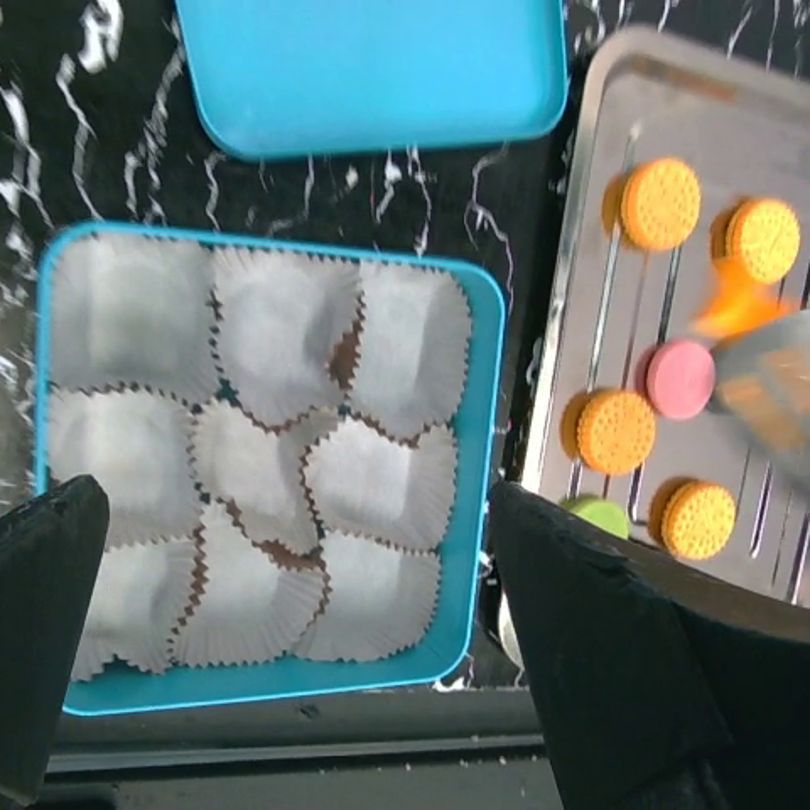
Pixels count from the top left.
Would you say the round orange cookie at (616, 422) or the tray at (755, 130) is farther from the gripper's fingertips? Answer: the tray
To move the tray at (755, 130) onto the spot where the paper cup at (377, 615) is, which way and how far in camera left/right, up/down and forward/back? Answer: 22.5 centimeters to the left, 25.9 centimeters down, 6.3 centimeters back
